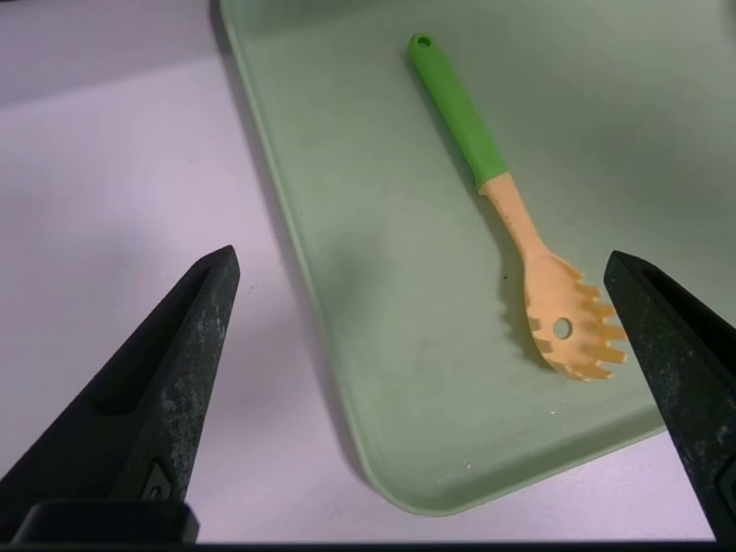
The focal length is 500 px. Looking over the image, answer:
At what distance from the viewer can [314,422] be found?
0.213 m

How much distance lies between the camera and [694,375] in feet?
0.282

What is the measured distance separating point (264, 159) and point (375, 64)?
6.9 cm

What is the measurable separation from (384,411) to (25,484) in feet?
0.530

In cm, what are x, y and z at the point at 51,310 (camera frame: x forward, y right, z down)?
(20.9, -13.2, 1.4)

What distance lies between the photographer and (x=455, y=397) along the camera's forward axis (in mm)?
218

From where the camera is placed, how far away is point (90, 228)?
0.702 ft

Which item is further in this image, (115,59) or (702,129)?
(702,129)

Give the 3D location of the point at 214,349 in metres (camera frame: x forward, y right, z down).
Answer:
(0.108, -0.033, 0.016)

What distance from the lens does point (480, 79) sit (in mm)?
236

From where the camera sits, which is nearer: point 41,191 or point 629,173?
point 41,191

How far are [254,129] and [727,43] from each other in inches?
9.74

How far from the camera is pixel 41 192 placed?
214 mm

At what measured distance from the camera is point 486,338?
22.2 centimetres

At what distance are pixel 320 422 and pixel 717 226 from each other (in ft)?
0.706

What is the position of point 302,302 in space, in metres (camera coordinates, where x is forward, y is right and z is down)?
(0.218, -0.028, 0.012)

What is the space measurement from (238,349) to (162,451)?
0.136 metres

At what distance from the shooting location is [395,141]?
0.228m

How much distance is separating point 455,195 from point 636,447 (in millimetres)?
144

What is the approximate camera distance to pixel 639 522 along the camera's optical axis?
0.722ft

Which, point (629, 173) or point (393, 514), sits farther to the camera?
point (629, 173)
